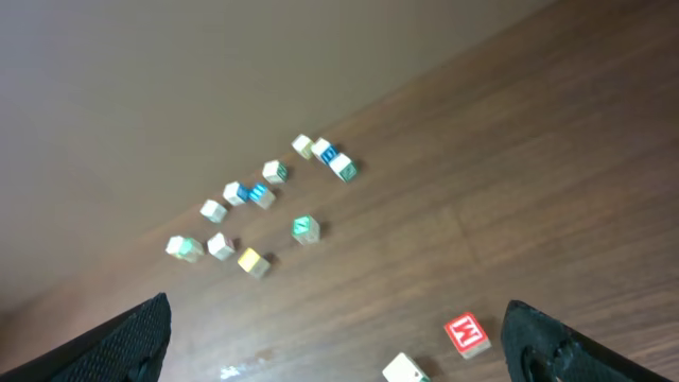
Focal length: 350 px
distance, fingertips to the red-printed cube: 297 millimetres
